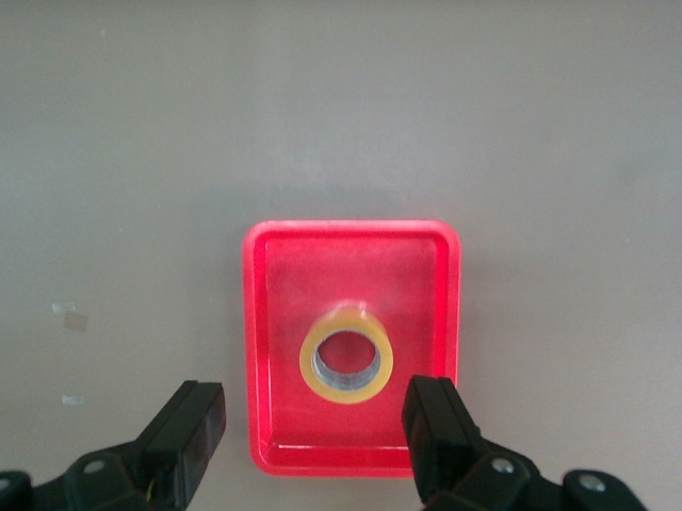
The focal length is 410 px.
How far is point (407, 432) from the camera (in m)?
0.168
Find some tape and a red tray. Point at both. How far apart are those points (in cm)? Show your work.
Tape: pixel (339, 388), depth ~ 51.0 cm
Red tray: pixel (389, 268), depth ~ 53.1 cm
Offset in the image plane ~ 16.1 cm
Depth offset = 53.1 - 51.0 = 2.1 cm
Total distance = sqrt(offset in the image plane**2 + depth offset**2) = sqrt(16.1**2 + 2.1**2) = 16.2 cm
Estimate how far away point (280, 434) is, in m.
0.561
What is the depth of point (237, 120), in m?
0.518
